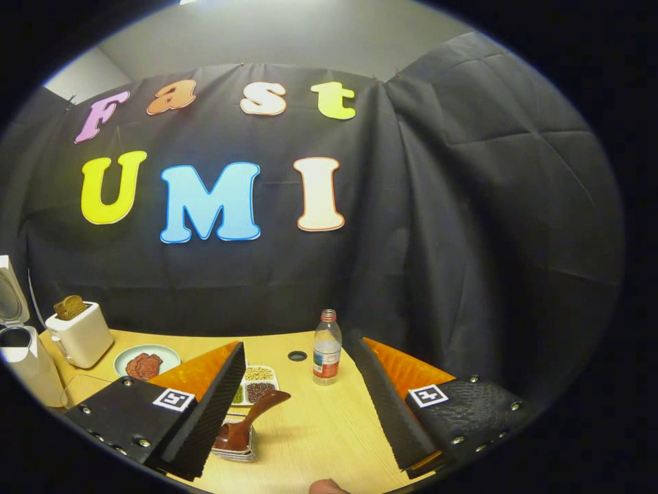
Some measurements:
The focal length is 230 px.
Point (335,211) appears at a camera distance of 75.4 cm.
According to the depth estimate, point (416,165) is 72.9 cm from the camera.
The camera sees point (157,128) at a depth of 51.2 cm.
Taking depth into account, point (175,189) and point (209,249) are 26.2 cm apart.
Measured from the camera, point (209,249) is 62.1 cm away.
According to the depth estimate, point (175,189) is 56.8 cm from the camera.
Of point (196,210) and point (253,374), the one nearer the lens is point (253,374).
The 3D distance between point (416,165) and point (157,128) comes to 98.5 cm.
